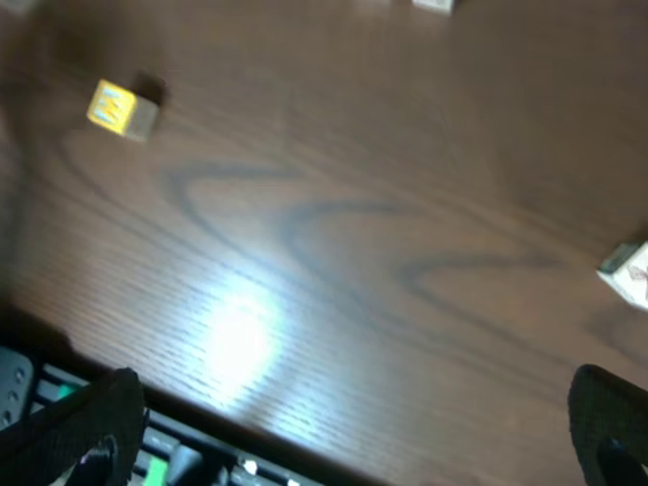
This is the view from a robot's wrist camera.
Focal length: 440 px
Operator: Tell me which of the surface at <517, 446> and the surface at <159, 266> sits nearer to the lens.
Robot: The surface at <517, 446>
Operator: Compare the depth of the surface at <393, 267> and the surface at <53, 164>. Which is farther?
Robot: The surface at <53, 164>
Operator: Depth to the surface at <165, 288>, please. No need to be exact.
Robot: 14 inches
